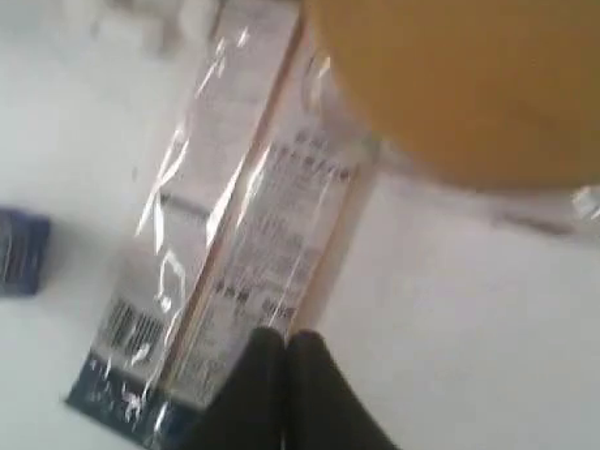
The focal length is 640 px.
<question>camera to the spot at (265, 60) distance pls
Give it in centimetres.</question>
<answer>The camera is 30.0 cm from the spot at (265, 60).</answer>
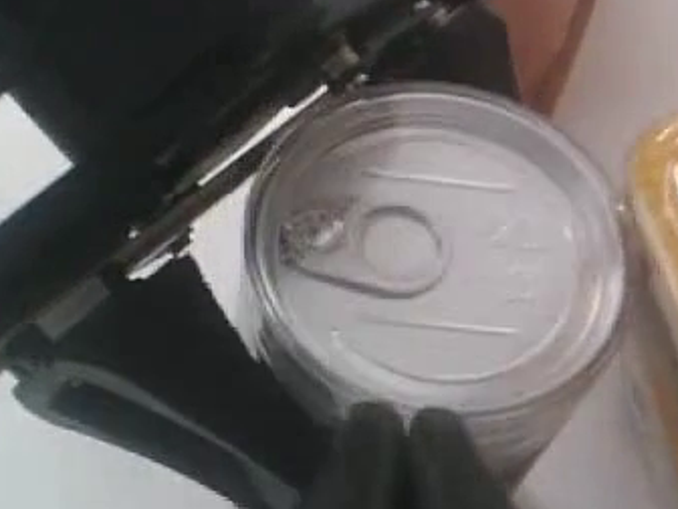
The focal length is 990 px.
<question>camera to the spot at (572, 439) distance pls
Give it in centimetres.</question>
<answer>The camera is 28.0 cm from the spot at (572, 439).</answer>
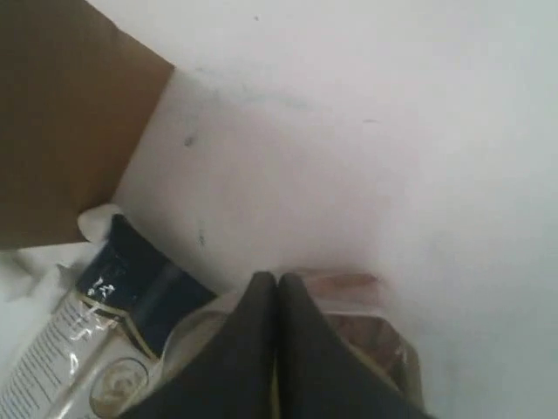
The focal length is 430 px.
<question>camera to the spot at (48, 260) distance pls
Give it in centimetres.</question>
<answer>The camera is 31.2 cm from the spot at (48, 260).</answer>
